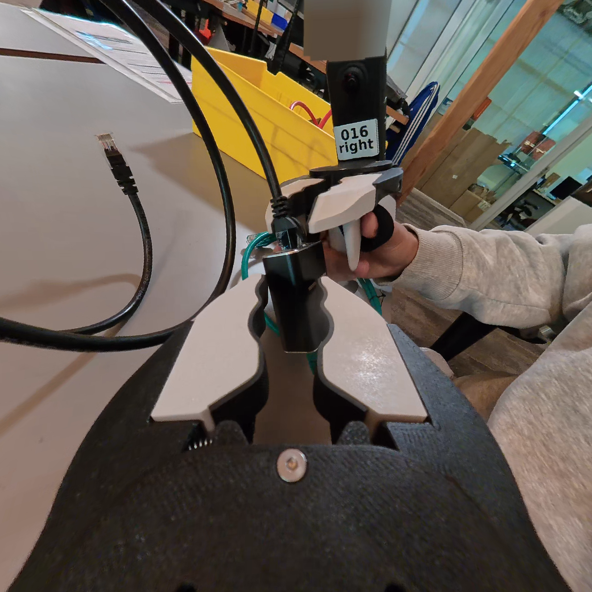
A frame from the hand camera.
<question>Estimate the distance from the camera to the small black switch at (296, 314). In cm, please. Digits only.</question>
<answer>13.5</answer>
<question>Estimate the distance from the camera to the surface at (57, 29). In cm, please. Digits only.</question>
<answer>42.6</answer>
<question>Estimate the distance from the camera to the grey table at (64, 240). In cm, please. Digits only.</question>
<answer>19.1</answer>
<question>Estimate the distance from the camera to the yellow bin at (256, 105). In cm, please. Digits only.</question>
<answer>32.8</answer>
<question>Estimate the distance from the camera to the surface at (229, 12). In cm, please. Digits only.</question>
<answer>225.5</answer>
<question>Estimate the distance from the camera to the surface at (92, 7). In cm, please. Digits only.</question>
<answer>180.6</answer>
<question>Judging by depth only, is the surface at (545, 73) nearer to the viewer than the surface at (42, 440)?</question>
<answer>No.</answer>
